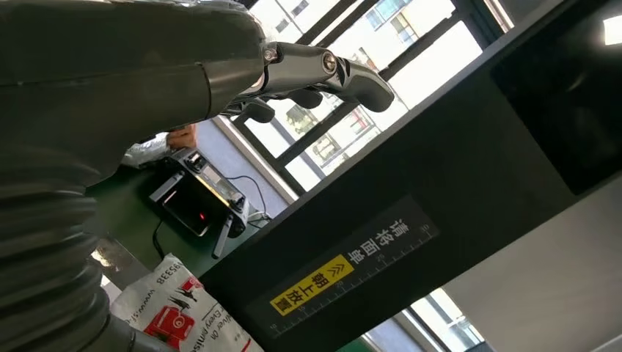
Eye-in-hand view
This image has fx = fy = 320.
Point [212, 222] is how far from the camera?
around 530 mm
